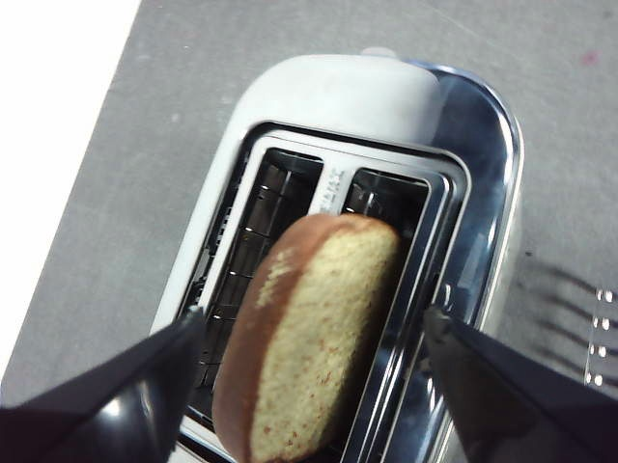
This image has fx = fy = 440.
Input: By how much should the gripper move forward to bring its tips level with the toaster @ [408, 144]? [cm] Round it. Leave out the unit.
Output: 8
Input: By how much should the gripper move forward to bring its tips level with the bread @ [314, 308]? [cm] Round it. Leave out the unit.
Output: 3
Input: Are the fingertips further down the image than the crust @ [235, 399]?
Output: no
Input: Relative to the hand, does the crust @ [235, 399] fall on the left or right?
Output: left
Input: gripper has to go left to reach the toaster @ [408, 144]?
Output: no
